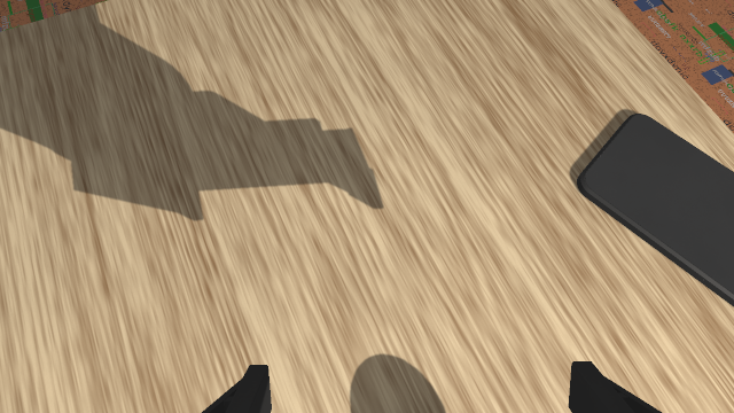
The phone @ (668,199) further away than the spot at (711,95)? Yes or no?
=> no
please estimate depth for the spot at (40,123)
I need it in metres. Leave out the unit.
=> 0.280
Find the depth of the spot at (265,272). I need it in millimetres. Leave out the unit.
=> 247
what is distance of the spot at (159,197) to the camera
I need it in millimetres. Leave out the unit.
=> 263
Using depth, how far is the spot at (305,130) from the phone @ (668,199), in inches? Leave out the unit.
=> 8.7
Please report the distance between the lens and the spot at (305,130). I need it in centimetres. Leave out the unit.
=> 28.4
